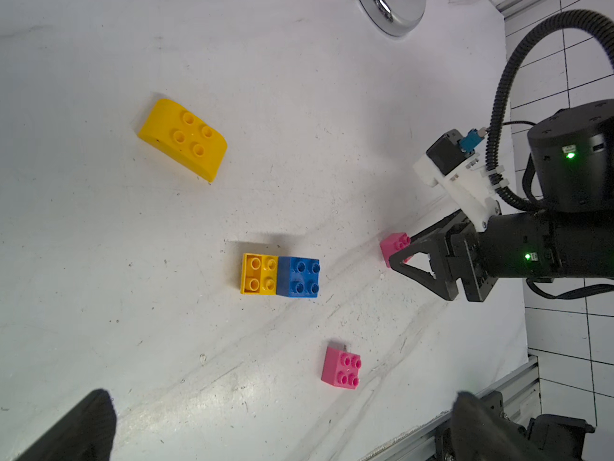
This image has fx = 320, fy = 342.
Exceeds 0.022 meters in width: the blue brick at (299, 271)? Write 1 for yes and 0 for no.
=> 1
Tell me how wide the yellow lego brick at (186, 139) is.
=> 0.035 meters
